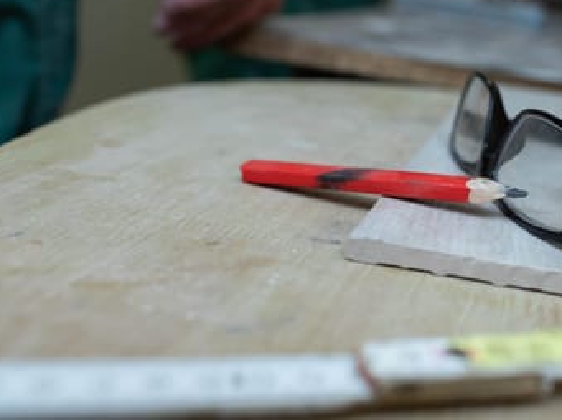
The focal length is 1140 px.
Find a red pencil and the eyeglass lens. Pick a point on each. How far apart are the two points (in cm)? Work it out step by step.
Red pencil: at (376, 180), depth: about 34.1 cm
Eyeglass lens: at (541, 170), depth: about 34.6 cm
Offset across the image: about 5.0 cm
Depth offset = 34.6 - 34.1 = 0.5 cm
Distance = sqrt(offset across the image^2 + depth offset^2) = sqrt(5.0^2 + 0.5^2) = 5.0 cm
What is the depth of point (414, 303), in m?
0.295
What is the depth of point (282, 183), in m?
0.356
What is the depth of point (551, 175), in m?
0.341
